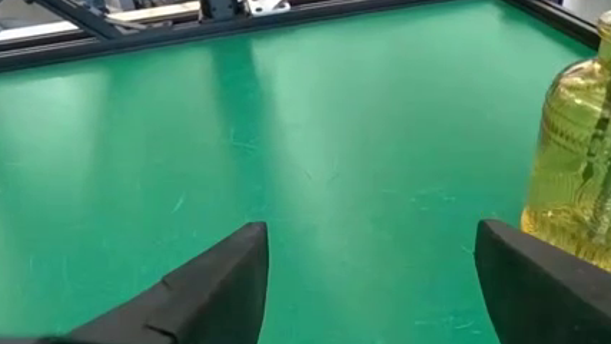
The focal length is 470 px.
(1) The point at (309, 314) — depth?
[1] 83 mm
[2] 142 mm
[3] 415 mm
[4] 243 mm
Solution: 4
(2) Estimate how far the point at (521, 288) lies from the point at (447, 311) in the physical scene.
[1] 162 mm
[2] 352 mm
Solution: 1
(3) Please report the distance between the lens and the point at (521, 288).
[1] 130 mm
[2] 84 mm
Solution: 2
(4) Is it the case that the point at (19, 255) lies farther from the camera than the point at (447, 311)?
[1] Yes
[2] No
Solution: 1
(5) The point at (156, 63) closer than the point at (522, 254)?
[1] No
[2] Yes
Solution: 1
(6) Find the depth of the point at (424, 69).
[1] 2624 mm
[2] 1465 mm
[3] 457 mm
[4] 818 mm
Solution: 3
